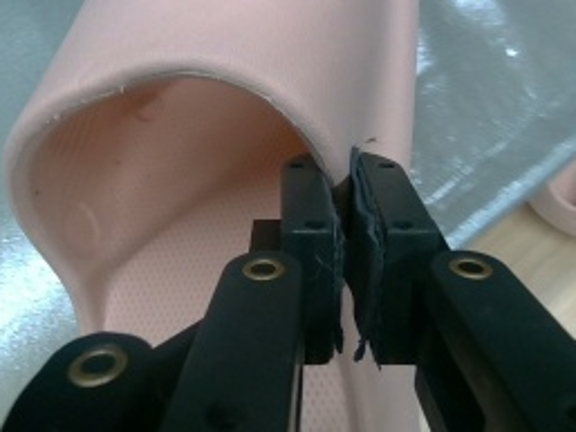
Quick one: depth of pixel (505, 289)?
7.1 centimetres.
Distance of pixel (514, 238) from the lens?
36.5 centimetres.
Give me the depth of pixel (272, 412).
5.4 centimetres.
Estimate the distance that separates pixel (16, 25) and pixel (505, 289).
42.6 centimetres.
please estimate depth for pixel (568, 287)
35.6 centimetres.
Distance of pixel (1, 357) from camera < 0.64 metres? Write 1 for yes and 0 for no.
1
